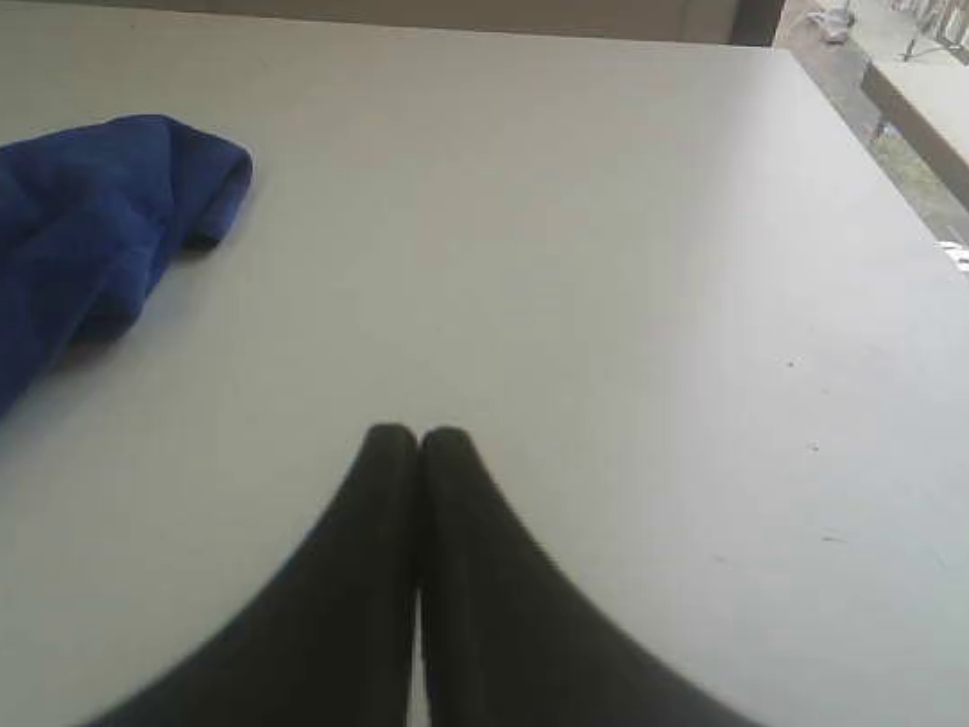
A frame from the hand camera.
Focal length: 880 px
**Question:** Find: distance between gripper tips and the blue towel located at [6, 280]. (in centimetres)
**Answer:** 26 centimetres

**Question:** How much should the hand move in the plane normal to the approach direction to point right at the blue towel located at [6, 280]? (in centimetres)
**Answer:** left: 15 centimetres and down: 5 centimetres

